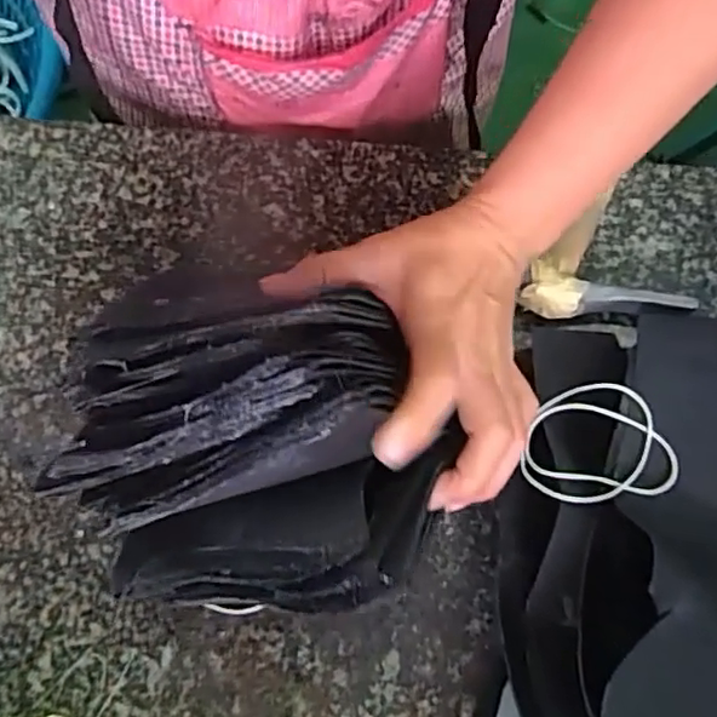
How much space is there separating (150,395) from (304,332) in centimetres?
7.3

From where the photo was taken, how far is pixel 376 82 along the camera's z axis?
439 mm

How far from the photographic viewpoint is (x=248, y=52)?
0.395 meters

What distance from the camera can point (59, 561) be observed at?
1.158 ft

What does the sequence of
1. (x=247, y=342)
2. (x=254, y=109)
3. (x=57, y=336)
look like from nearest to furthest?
1. (x=247, y=342)
2. (x=57, y=336)
3. (x=254, y=109)

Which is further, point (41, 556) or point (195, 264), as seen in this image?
point (195, 264)

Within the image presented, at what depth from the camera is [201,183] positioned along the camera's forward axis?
0.427m

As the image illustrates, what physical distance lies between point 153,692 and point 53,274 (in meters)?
0.224

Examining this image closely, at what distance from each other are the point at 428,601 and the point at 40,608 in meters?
0.184

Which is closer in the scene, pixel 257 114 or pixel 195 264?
pixel 195 264

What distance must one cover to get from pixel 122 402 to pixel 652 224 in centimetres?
31.3

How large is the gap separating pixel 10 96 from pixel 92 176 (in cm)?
48.5

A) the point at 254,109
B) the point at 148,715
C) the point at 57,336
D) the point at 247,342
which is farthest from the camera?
the point at 254,109

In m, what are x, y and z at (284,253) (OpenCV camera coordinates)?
(-0.042, -0.059, 0.414)

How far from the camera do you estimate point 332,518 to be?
11.12 inches

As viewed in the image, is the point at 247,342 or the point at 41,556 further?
the point at 41,556

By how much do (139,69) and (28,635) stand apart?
0.313 meters

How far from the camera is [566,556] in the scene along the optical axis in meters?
0.324

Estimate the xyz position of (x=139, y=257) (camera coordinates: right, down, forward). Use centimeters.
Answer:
(-12.2, -5.7, 41.1)

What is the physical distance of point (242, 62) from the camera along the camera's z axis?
1.312 feet

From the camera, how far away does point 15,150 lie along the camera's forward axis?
43.0 centimetres

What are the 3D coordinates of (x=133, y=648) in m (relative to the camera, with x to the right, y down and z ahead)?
(-0.104, 0.135, 0.341)

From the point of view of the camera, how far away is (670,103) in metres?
0.305
